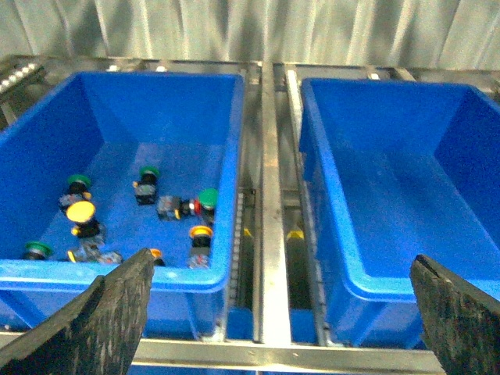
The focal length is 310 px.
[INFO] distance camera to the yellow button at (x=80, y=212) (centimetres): 49.6
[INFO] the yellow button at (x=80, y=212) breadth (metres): 0.046
